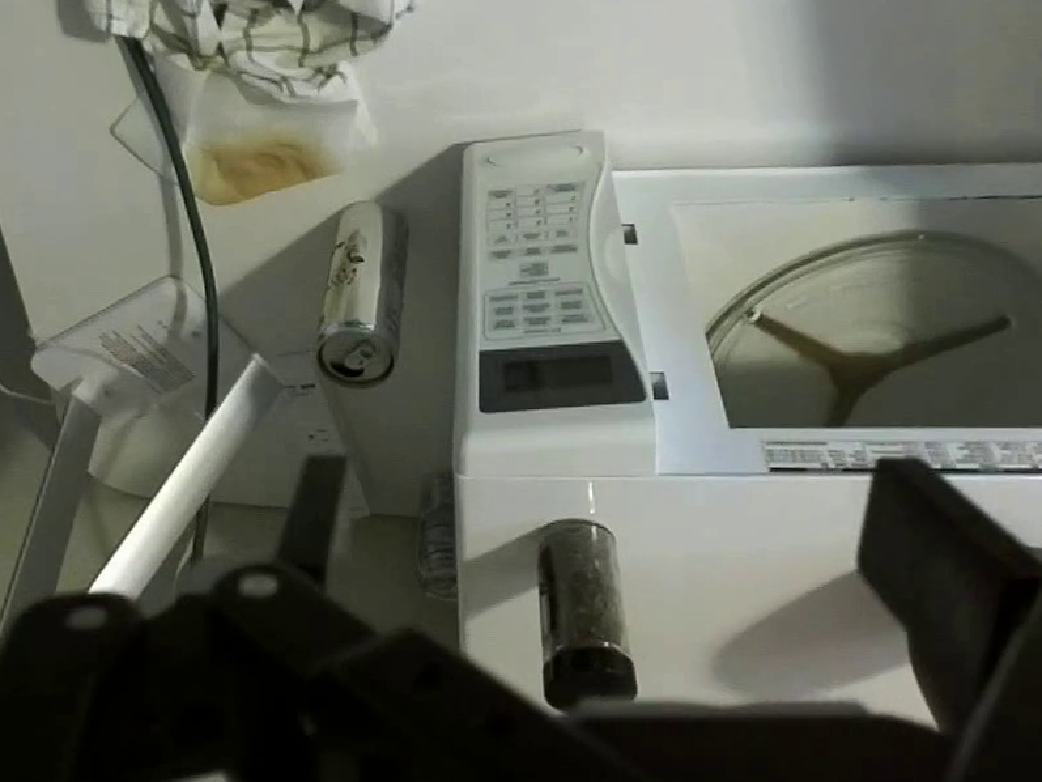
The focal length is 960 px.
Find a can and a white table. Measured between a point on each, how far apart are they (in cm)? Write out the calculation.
Can: at (365, 292), depth ≈ 65.9 cm
White table: at (622, 38), depth ≈ 63.9 cm
Difference across the image ≈ 24.0 cm
Depth difference = 65.9 - 63.9 = 2.0 cm
Straight-line distance = √(difference across the image² + depth difference²) = √(24.0² + 2.0²) = 24.1 cm
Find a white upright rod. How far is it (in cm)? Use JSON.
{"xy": [190, 483], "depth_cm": 66.0}
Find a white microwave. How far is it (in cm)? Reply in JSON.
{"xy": [551, 438], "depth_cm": 47.3}
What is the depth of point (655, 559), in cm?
52.9
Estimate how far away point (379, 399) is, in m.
0.885
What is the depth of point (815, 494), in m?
0.490
